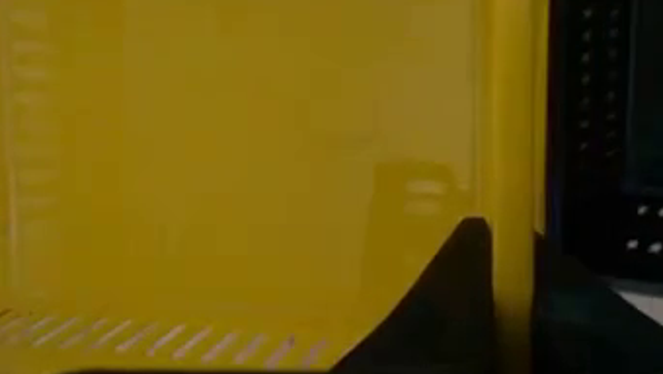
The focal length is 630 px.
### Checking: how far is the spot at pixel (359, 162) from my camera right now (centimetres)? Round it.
19 cm.

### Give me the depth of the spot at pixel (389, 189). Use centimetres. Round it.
19 cm.

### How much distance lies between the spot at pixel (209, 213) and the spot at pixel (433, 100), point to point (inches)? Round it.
3 in.

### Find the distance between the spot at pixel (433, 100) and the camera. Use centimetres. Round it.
18 cm.

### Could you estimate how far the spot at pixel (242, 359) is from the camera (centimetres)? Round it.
19 cm.

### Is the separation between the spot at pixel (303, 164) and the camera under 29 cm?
Yes.

